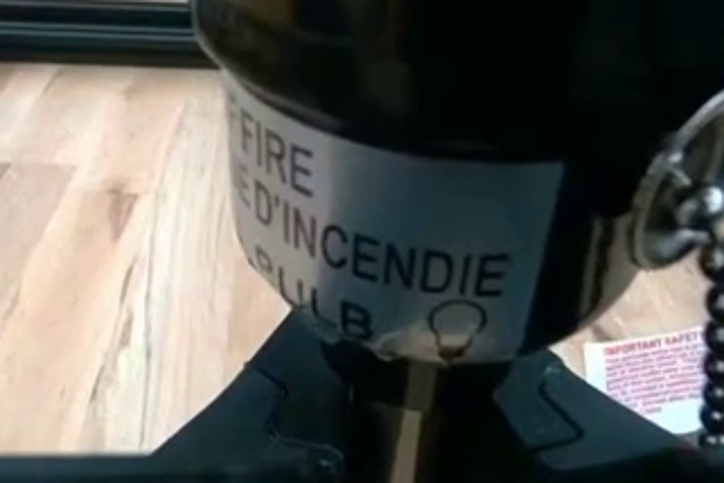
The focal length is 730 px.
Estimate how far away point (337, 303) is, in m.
0.065
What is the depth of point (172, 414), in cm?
22.9
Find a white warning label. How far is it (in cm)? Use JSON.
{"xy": [391, 235], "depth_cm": 6.0}
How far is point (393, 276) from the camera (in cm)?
6.2
